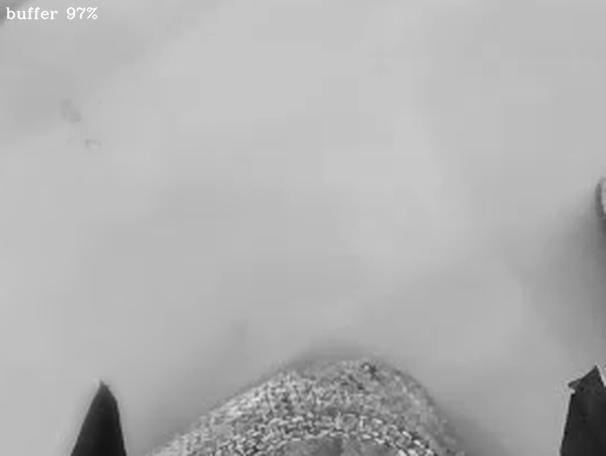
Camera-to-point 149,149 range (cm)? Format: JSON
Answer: {"result_cm": 26}
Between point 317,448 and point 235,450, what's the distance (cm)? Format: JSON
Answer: {"result_cm": 7}
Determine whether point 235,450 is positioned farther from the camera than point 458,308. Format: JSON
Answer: {"result": false}
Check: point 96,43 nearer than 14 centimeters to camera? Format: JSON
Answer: {"result": false}
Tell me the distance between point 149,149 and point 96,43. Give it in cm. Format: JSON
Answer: {"result_cm": 4}
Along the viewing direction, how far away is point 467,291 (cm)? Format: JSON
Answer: {"result_cm": 24}
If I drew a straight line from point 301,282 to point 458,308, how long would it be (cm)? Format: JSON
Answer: {"result_cm": 5}
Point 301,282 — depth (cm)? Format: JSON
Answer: {"result_cm": 24}
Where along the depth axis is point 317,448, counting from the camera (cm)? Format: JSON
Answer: {"result_cm": 23}
